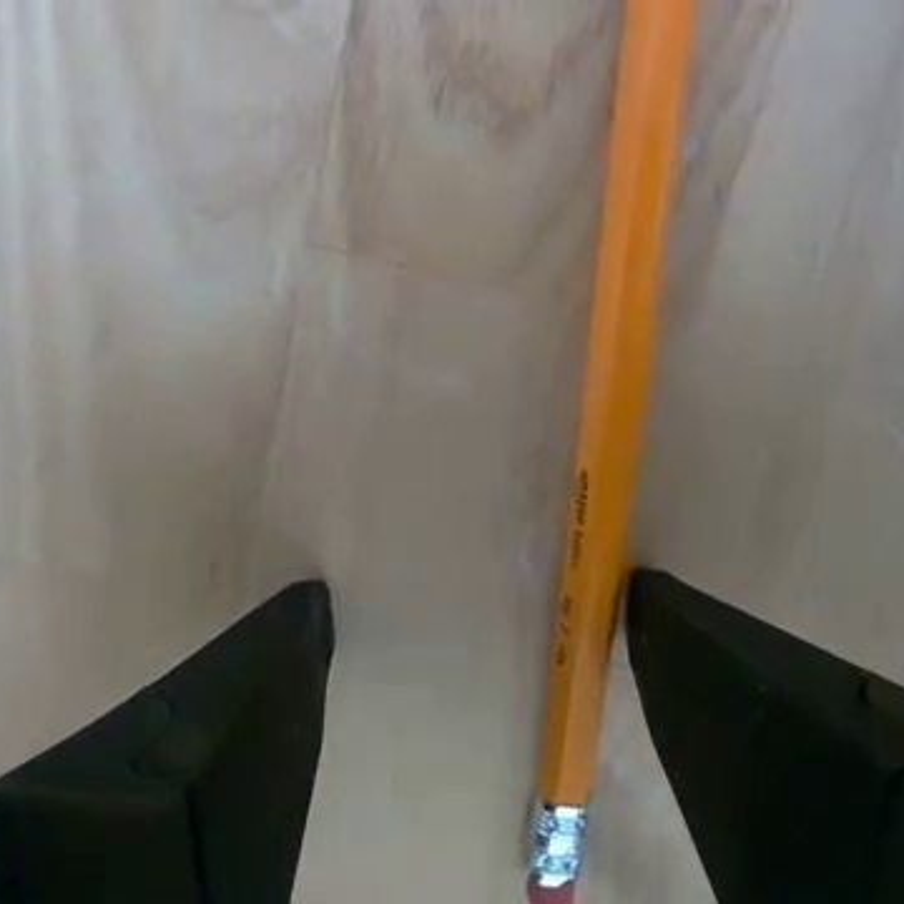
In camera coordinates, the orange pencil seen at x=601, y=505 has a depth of 9 cm.
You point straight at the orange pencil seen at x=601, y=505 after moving 1 cm to the right and 2 cm up.
